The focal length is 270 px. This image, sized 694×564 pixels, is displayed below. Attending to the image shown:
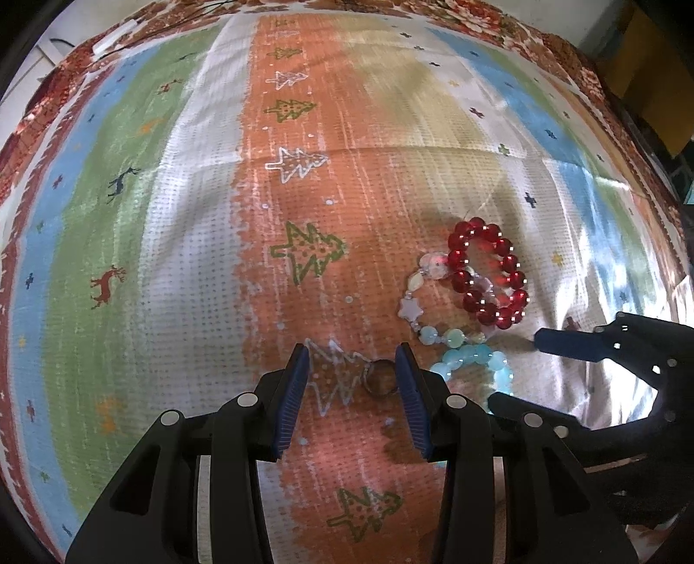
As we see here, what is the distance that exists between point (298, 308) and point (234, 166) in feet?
0.359

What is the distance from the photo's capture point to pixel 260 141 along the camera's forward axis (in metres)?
0.167

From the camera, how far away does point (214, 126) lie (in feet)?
0.549

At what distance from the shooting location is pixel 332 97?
193 mm

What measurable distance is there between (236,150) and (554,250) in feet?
0.861

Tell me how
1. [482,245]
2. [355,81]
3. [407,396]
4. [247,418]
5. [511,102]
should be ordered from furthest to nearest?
[511,102] > [355,81] > [482,245] > [407,396] > [247,418]

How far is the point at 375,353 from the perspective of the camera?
0.133 metres

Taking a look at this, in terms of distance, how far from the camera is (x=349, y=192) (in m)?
0.162

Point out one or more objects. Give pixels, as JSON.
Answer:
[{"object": "ring", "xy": [381, 378]}]

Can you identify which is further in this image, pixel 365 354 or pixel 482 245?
pixel 482 245

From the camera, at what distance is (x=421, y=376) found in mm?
91

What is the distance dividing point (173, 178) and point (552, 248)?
0.298m

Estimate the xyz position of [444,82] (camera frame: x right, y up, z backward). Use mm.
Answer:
(108, 238, -229)

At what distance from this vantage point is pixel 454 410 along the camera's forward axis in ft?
0.233

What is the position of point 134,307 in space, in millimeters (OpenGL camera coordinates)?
(-127, -12, -117)

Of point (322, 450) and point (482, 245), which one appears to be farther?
point (482, 245)

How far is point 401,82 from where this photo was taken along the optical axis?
8.44 inches

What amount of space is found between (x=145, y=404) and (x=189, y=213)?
0.117m
